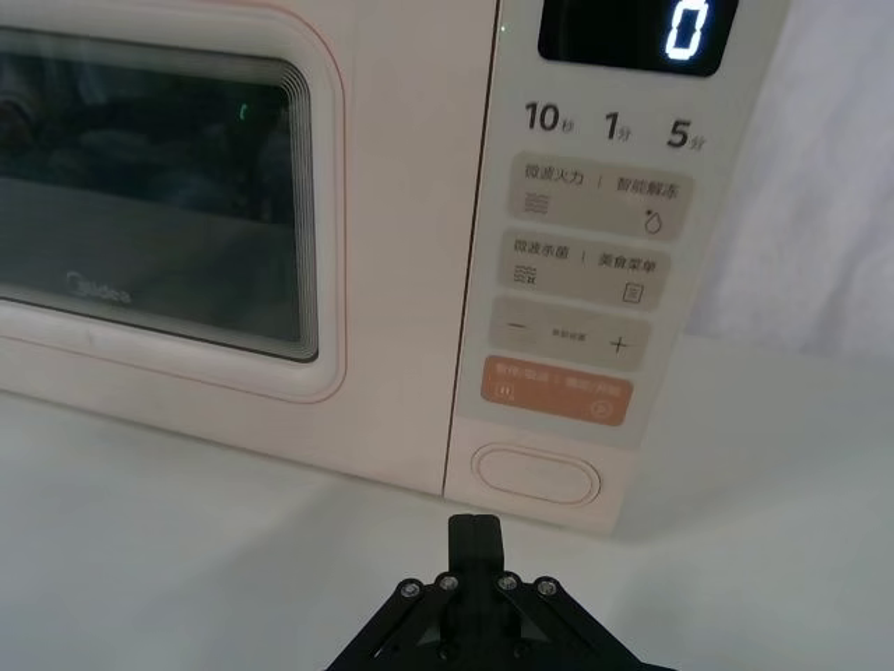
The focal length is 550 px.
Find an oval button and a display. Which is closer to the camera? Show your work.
Oval button: pixel (523, 471), depth ≈ 24.5 cm
Display: pixel (660, 35), depth ≈ 15.5 cm
Depths: 15.5 < 24.5
Closer: display
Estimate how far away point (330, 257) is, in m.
0.218
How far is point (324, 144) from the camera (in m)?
0.195
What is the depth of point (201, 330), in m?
0.258
